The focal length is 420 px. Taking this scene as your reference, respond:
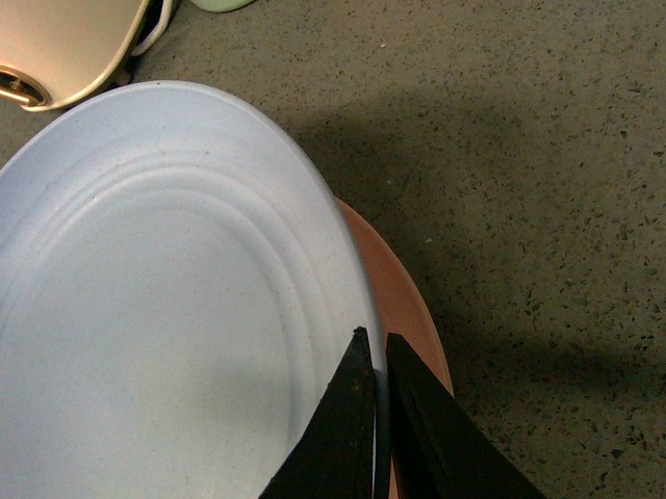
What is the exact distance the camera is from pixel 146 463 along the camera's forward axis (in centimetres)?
13.2

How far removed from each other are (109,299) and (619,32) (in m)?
0.242

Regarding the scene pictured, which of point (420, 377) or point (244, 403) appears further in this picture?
point (244, 403)

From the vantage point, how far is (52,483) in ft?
0.476

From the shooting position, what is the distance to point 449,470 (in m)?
0.061

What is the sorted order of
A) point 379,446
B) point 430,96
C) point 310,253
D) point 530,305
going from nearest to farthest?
point 379,446 → point 310,253 → point 530,305 → point 430,96

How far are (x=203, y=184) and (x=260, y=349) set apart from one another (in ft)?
0.216

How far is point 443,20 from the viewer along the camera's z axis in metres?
0.225

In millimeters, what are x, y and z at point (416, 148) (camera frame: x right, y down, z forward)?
(40, -52, 201)

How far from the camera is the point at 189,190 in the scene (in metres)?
0.155

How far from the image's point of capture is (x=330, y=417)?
0.071 metres

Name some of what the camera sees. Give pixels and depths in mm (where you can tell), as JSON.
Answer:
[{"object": "pink plate", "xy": [411, 313]}, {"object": "light blue plate", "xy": [157, 301], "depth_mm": 146}]

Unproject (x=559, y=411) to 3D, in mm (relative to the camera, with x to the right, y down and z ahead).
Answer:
(77, 54, 141)

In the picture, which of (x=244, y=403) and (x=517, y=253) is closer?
(x=244, y=403)

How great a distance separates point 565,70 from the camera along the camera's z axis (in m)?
0.185

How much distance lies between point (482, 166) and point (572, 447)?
4.51 inches

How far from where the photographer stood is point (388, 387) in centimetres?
8.1
